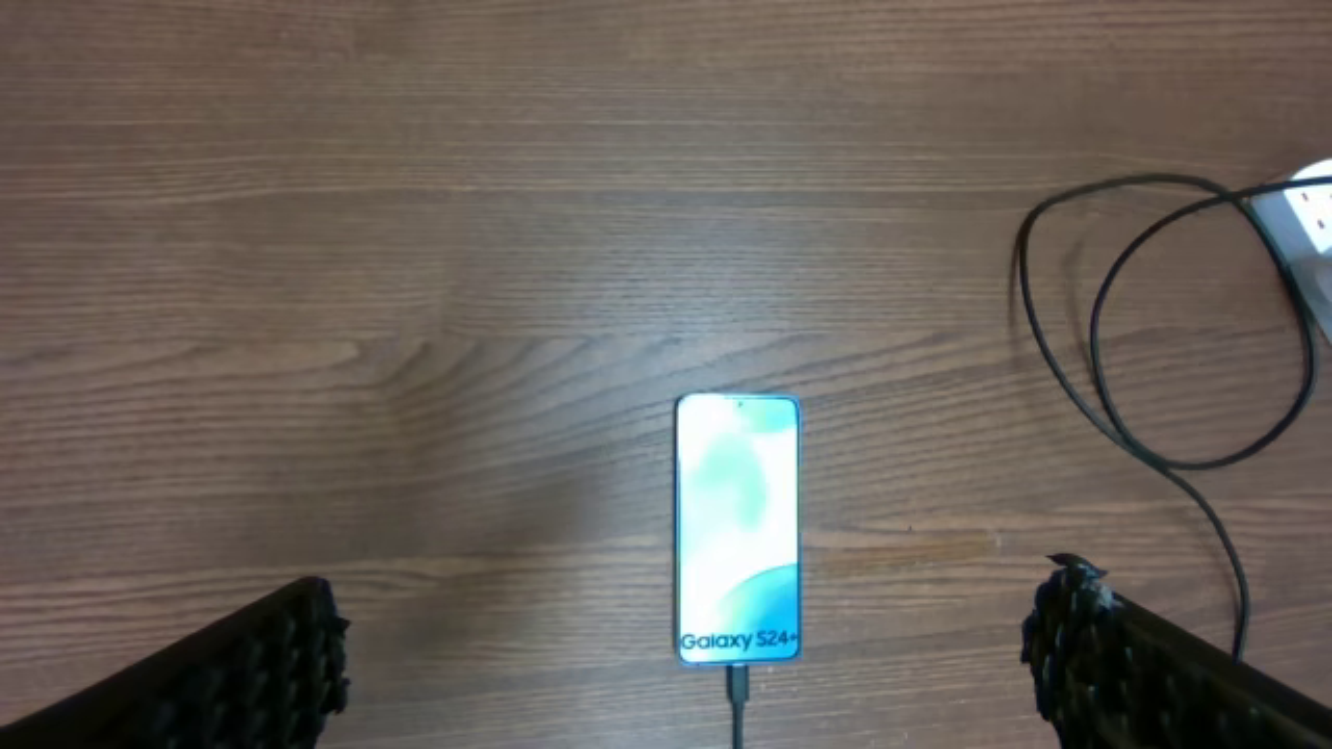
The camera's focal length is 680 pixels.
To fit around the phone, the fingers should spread 74 mm.
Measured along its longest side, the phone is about 158 mm.
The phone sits 407 mm from the camera.
